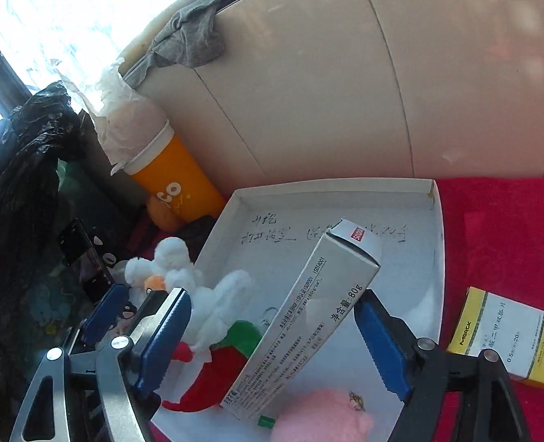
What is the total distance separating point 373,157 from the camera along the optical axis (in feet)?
0.881

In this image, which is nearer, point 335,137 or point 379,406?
point 379,406

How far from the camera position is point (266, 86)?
23.8 centimetres

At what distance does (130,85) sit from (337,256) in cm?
33.0

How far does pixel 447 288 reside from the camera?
0.179m

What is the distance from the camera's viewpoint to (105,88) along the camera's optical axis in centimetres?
19.5

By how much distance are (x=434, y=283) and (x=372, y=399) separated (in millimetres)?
112

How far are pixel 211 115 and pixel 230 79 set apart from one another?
61 millimetres

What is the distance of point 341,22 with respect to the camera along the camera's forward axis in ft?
0.528

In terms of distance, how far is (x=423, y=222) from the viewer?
225 mm

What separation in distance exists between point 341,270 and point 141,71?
1.042 feet

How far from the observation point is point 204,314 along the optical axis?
18.6 centimetres

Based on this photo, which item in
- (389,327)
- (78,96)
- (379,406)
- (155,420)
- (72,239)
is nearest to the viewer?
(389,327)

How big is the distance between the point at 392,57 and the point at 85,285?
0.507 metres

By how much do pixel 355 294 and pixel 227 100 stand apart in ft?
0.835

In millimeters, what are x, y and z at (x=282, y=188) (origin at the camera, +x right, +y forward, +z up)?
(13, 305, 39)

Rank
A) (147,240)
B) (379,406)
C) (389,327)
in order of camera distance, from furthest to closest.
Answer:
(147,240) → (379,406) → (389,327)

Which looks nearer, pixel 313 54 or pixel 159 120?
pixel 313 54

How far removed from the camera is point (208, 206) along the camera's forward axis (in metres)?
0.341

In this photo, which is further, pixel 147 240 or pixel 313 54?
pixel 147 240

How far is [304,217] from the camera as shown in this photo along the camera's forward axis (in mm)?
305

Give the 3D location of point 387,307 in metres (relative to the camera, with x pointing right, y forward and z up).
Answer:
(0.102, 0.197, -0.075)

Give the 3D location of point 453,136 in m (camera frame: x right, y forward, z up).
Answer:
(0.190, 0.204, 0.090)
